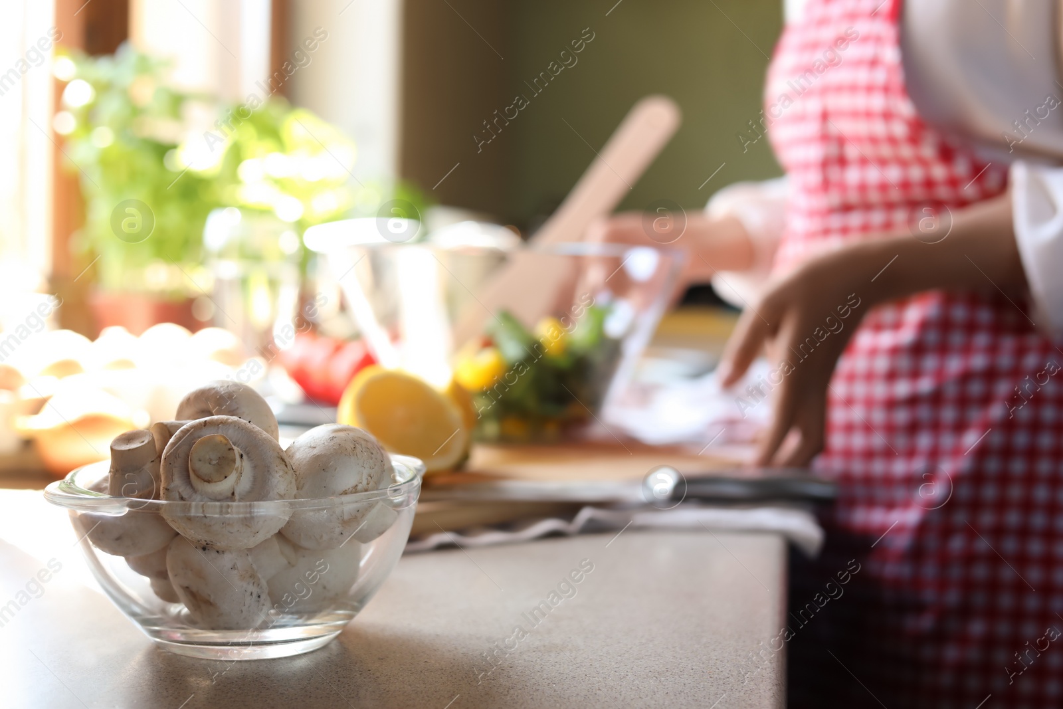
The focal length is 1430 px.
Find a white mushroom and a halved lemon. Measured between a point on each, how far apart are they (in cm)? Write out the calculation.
White mushroom: at (226, 480), depth ≈ 50.1 cm
Halved lemon: at (406, 416), depth ≈ 73.4 cm
Gap across the image ≈ 4.5 cm
Depth gap = 73.4 - 50.1 = 23.3 cm
Total distance = √(gap across the image² + depth gap²) = √(4.5² + 23.3²) = 23.7 cm
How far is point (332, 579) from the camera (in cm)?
52.8
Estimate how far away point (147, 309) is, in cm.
107.3
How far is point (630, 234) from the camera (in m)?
1.05
